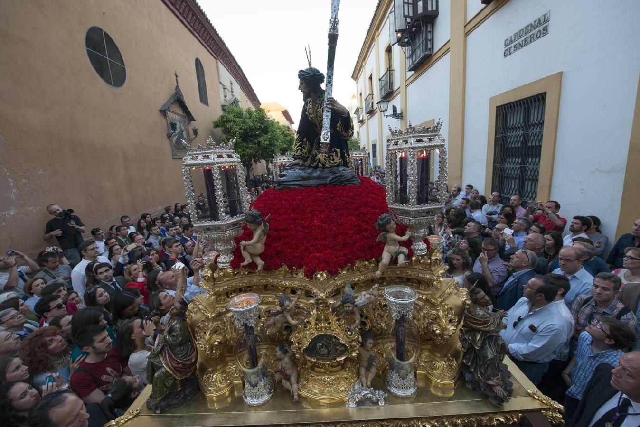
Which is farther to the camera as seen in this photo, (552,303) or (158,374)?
(552,303)

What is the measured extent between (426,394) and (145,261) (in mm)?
4034

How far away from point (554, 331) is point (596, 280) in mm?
598

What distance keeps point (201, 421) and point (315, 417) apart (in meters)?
0.81

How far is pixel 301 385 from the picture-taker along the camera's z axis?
7.09ft

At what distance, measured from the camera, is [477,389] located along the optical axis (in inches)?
82.4

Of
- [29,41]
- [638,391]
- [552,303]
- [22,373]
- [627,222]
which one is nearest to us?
[638,391]

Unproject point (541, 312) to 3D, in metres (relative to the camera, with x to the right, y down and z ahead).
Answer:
(1.97, 0.88, 2.48)

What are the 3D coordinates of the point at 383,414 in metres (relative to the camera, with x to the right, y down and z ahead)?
(0.44, 1.41, 1.95)

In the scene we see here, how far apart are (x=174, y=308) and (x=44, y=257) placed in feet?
11.7

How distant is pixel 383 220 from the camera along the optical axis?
221 cm

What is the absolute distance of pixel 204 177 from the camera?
2.42 meters

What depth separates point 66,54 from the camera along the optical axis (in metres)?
6.32

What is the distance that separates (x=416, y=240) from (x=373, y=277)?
0.49 m

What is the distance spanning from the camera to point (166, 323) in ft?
7.11

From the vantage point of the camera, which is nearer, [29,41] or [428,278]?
[428,278]

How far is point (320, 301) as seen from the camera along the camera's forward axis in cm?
220

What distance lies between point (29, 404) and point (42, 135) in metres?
6.02

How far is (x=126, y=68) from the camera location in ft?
27.9

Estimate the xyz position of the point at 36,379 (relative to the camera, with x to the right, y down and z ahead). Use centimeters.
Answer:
(-215, 126, 212)

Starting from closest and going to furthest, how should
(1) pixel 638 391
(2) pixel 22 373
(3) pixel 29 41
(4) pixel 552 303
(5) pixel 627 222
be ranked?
1. (1) pixel 638 391
2. (2) pixel 22 373
3. (4) pixel 552 303
4. (5) pixel 627 222
5. (3) pixel 29 41

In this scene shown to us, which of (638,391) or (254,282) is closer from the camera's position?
(638,391)

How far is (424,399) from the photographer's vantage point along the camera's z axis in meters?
2.06
